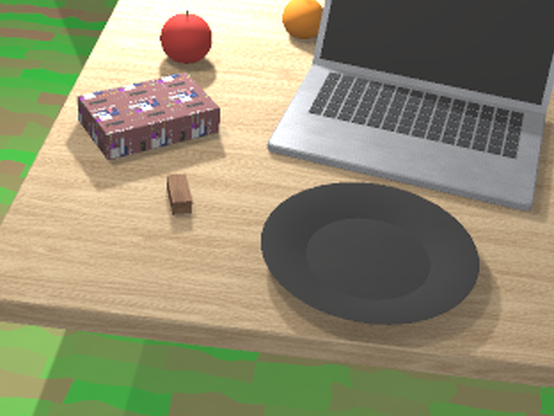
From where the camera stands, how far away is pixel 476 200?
1.14 m

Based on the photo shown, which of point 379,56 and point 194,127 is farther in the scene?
point 379,56

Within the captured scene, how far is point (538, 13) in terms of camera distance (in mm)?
1261

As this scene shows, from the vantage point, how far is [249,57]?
136.6 cm

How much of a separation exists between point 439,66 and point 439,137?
13.5 cm

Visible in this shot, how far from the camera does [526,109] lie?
4.215 feet

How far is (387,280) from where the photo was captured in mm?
1009

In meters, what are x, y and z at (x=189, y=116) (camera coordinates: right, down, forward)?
(-0.105, -0.109, 1.170)

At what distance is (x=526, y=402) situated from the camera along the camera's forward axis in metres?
1.78

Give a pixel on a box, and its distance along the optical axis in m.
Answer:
(148, 116), 1.161 m

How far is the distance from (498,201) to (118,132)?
44.5 centimetres

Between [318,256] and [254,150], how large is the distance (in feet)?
0.69

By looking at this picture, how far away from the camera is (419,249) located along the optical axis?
3.450 feet

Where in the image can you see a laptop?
[434,64]

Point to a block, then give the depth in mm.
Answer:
[178,194], 1076 mm

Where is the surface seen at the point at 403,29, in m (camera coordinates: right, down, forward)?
(0.170, -0.239, 1.304)

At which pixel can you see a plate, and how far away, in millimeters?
[370,253], 1041 millimeters

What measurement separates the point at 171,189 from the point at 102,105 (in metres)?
0.16

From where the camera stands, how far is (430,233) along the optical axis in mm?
1066
